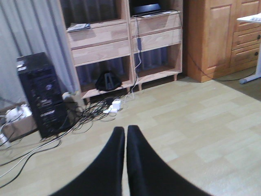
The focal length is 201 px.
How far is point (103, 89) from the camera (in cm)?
207.8
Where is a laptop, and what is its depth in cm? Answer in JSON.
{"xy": [148, 8], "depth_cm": 207.7}
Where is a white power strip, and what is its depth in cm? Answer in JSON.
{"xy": [114, 106], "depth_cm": 194.5}
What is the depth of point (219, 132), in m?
1.494
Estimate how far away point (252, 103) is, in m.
1.774
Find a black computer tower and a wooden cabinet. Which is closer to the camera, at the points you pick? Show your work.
Black computer tower: pixel (41, 94), depth ~ 154.0 cm
Wooden cabinet: pixel (212, 36), depth ~ 207.1 cm
Comparison: 154.0 < 207.1
Closer: black computer tower
